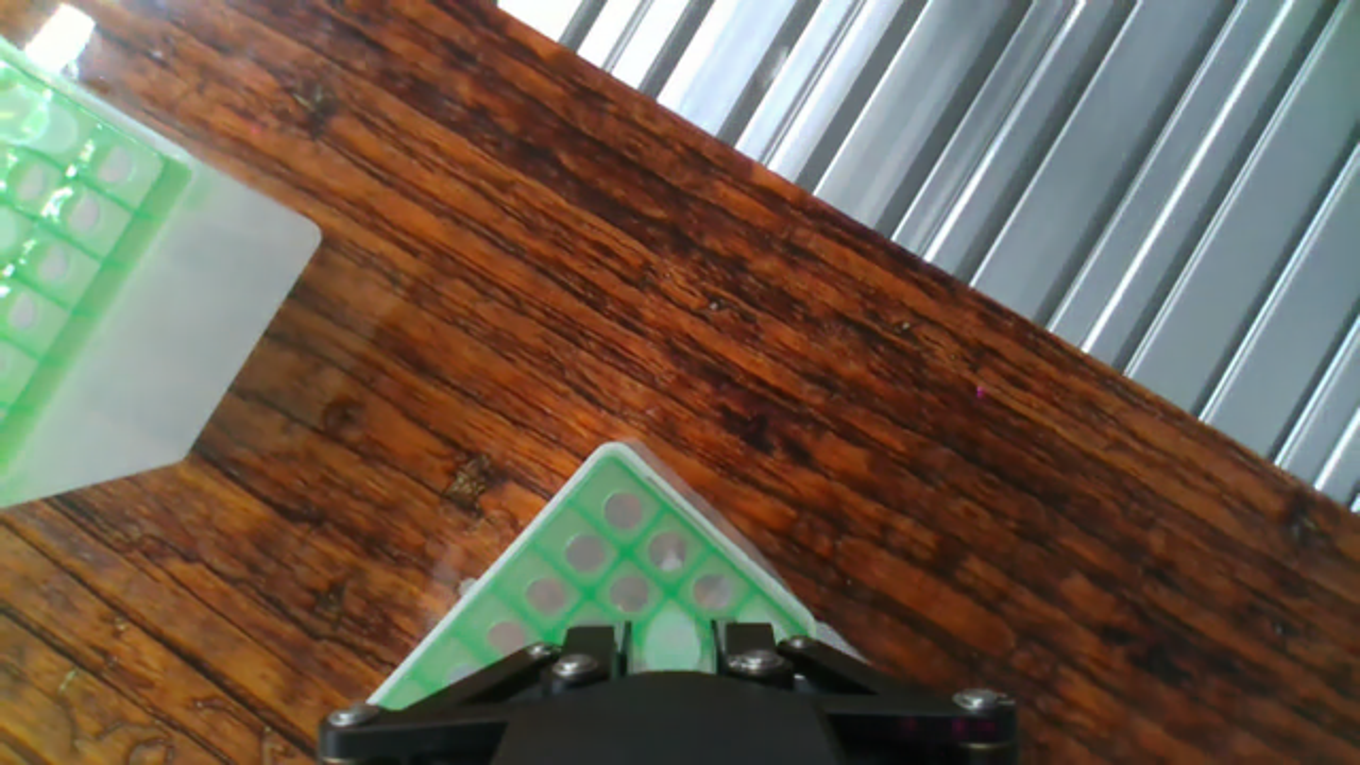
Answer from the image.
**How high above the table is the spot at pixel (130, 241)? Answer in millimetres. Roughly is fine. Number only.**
131

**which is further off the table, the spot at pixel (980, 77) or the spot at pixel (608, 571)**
spot at pixel (608, 571)

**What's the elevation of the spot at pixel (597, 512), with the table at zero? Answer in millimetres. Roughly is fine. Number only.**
132

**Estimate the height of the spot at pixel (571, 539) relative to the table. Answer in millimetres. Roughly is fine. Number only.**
132

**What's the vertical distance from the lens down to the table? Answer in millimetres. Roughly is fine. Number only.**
419

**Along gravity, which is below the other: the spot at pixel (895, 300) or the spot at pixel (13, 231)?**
spot at pixel (895, 300)

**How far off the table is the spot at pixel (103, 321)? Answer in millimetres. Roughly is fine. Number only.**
126

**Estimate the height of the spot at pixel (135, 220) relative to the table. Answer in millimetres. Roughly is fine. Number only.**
132

